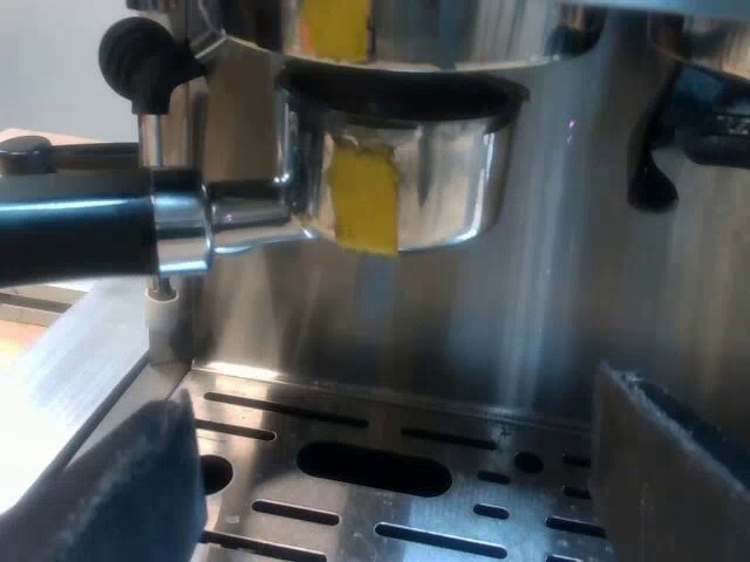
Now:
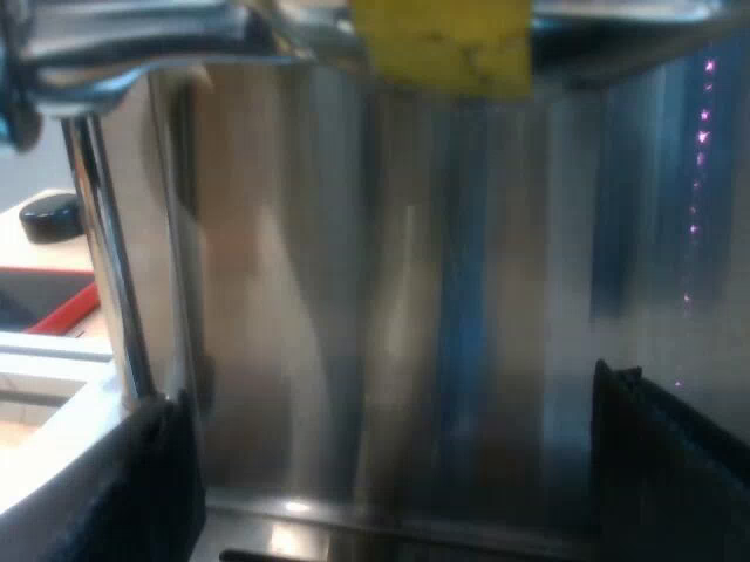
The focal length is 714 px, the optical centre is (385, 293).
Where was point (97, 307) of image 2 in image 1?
hidden
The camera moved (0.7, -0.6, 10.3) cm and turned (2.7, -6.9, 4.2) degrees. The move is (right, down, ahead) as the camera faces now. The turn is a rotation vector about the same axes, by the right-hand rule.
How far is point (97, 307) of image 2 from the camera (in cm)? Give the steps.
Match in image 1: hidden, so can't triangulate
Depth ≈ 41.9 cm
